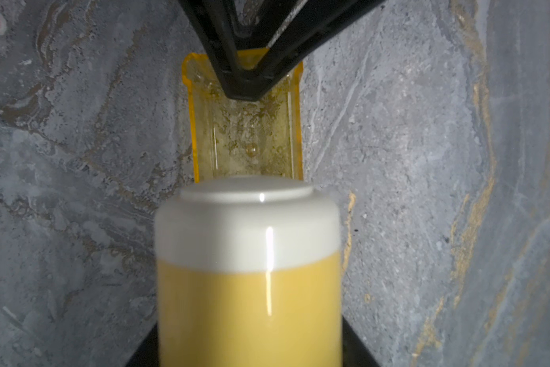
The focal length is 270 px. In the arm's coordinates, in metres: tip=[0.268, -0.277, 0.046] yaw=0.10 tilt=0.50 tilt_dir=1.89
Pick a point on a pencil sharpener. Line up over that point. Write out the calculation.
Pencil sharpener: pixel (248, 299)
Going straight down, the gripper lands at: (263, 279)
Offset right in the picture ≈ 0.002 m
Offset up in the picture ≈ 0.022 m, after correcting for the viewing angle (in raw pixels, the point is below the landing spot)
Picture right, in the arm's axes = (cos(yaw), sin(yaw)) = (cos(0.10), sin(0.10)) = (0.995, 0.100)
Picture up, in the arm's axes = (-sin(yaw), cos(yaw)) = (-0.100, 0.995)
Move = offset right * picture right + offset up * picture up = 0.002 * (0.995, 0.100) + 0.022 * (-0.100, 0.995) = (0.000, 0.022) m
Target = tip + move = (0.268, -0.277) + (0.000, 0.022) = (0.268, -0.255) m
Distance to move = sqrt(0.000^2 + 0.022^2) = 0.022 m
Lined up before the move (within 0.02 m)? 0.022 >= 0.02, so no
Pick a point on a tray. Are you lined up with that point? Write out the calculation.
Tray: pixel (245, 138)
Going straight down, the gripper lands at: (263, 279)
Offset right in the picture ≈ -0.010 m
Offset up in the picture ≈ 0.065 m
Picture right, in the arm's axes = (cos(yaw), sin(yaw)) = (cos(0.10), sin(0.10)) = (0.995, 0.100)
Picture up, in the arm's axes = (-sin(yaw), cos(yaw)) = (-0.100, 0.995)
Move = offset right * picture right + offset up * picture up = -0.010 * (0.995, 0.100) + 0.065 * (-0.100, 0.995) = (-0.016, 0.064) m
Target = tip + move = (0.268, -0.277) + (-0.016, 0.064) = (0.252, -0.213) m
Distance to move = sqrt((-0.016)^2 + 0.064^2) = 0.066 m
Lined up (within 0.02 m)? 0.066 >= 0.02, so no
